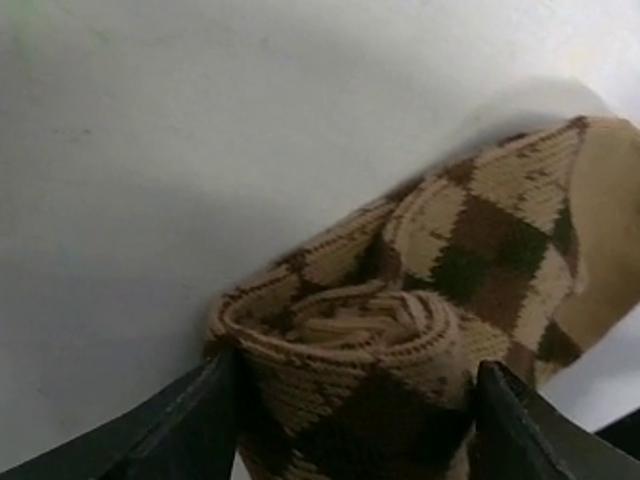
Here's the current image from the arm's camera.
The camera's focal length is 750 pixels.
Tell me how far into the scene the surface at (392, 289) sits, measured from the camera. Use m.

0.163

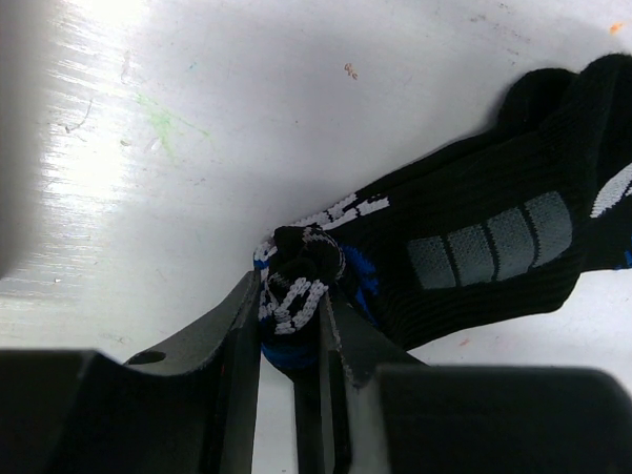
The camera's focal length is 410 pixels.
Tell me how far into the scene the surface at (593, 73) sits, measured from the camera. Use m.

0.136

